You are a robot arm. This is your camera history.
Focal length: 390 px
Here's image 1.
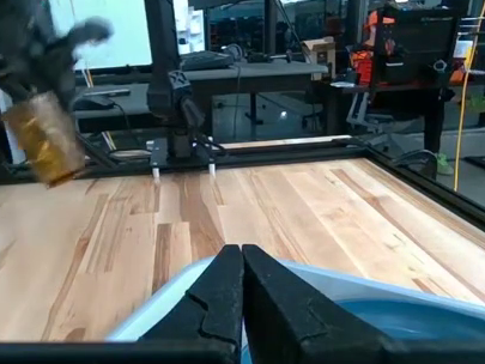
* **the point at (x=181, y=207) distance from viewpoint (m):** 0.597
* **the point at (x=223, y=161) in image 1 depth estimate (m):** 0.778
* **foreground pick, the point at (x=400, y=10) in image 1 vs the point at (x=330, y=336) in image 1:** point at (x=330, y=336) in image 1
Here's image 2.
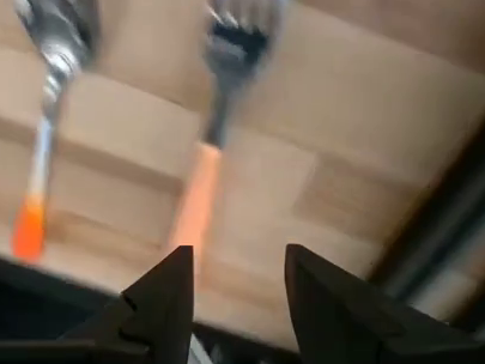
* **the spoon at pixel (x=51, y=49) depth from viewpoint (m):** 0.161
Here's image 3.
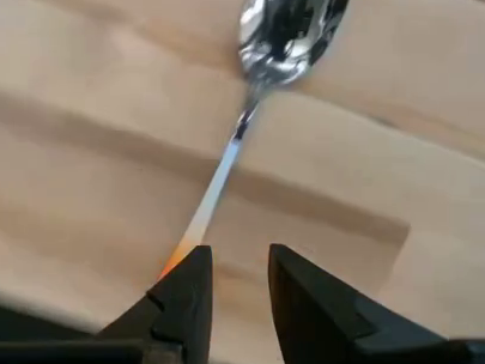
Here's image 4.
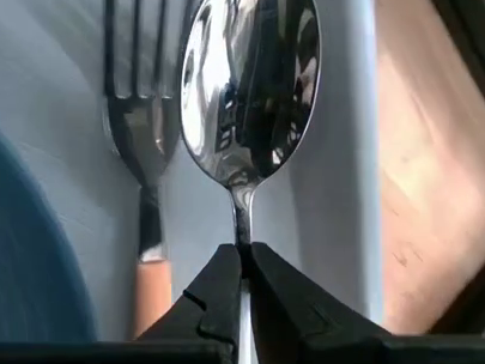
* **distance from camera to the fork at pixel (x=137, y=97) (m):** 0.115
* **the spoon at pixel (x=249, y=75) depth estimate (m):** 0.102
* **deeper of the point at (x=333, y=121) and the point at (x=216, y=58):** point at (x=333, y=121)
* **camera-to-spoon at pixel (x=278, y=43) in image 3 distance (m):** 0.153
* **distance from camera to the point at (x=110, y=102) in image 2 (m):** 0.173
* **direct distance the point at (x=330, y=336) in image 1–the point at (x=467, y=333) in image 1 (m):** 0.303
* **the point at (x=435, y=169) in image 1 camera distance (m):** 0.718
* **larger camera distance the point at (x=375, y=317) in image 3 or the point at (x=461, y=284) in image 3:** point at (x=461, y=284) in image 3
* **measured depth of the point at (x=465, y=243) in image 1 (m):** 0.482
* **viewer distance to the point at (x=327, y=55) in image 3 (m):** 0.159
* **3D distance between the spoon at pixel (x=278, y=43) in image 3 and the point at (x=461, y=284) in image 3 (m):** 0.137
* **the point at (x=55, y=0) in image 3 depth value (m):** 0.148
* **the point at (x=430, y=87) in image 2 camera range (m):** 0.163
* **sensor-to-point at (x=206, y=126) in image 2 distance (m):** 0.177
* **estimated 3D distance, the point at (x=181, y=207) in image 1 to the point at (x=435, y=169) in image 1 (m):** 0.454
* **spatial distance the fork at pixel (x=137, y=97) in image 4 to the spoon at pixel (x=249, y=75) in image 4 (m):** 0.036
